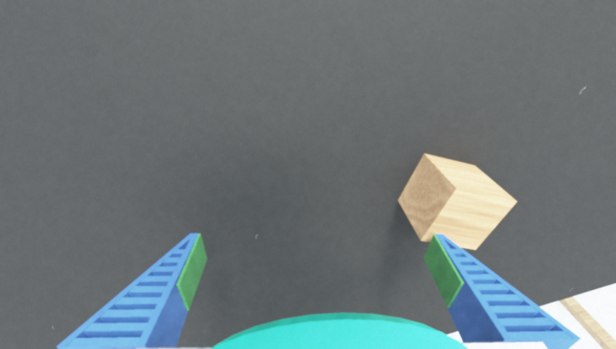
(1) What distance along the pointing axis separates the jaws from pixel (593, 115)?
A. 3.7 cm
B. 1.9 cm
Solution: A
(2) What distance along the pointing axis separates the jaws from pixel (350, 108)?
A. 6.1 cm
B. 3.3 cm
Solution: B
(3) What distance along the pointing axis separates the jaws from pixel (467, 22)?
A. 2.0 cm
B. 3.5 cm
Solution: B
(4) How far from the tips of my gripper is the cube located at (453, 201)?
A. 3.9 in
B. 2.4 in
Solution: B
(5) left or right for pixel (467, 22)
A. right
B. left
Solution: A
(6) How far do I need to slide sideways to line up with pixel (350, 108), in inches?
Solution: right: 0.6 in
